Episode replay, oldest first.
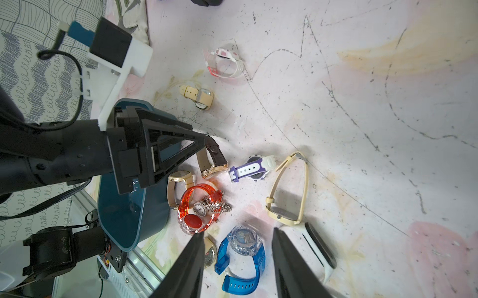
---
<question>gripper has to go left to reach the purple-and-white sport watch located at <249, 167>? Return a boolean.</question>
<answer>False</answer>
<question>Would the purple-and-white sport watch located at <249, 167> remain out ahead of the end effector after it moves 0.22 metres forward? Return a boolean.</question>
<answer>False</answer>
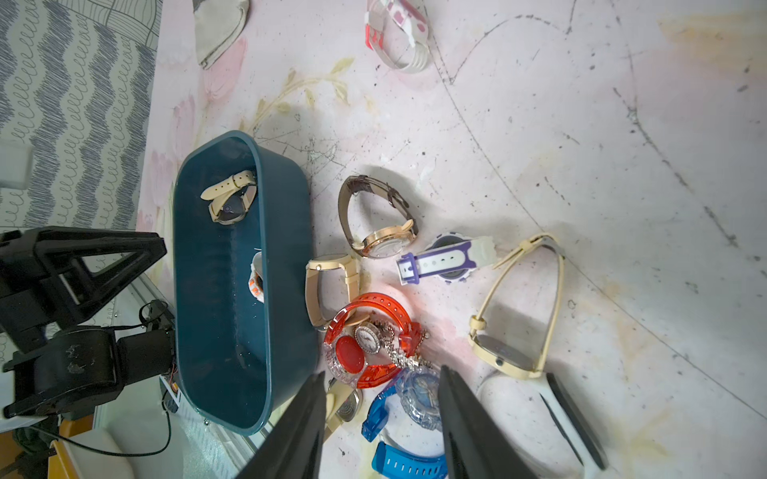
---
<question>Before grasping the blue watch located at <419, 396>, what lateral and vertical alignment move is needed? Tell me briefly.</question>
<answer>That's 0.03 metres right and 0.08 metres down.</answer>
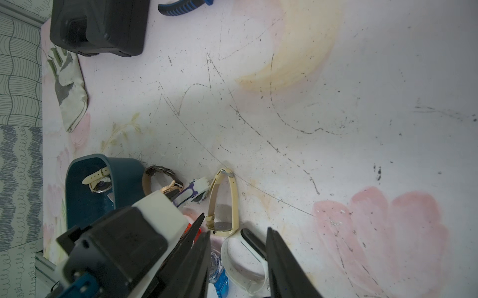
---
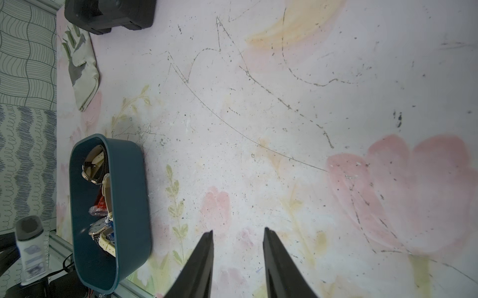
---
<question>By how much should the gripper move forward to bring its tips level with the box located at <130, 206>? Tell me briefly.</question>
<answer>Around 0.15 metres to go.</answer>
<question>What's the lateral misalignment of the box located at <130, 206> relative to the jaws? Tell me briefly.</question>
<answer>0.18 metres left.</answer>
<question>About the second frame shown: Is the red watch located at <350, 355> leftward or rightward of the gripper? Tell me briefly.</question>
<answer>Should be left.</answer>
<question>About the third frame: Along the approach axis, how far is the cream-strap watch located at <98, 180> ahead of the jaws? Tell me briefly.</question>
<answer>Something like 0.19 metres.</answer>
